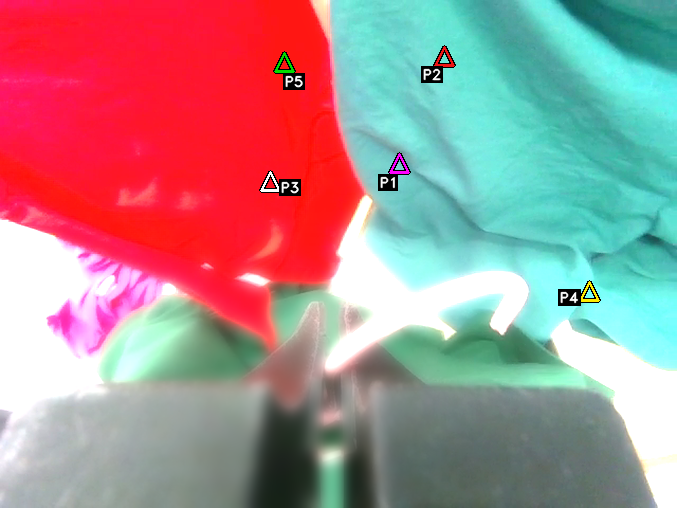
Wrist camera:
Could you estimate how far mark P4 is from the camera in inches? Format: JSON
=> {"result_in": 14.6}
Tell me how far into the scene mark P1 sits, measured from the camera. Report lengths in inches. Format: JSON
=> {"result_in": 14.4}
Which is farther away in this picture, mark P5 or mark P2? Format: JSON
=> {"result": "mark P5"}
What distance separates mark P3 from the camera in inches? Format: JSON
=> {"result_in": 15.0}
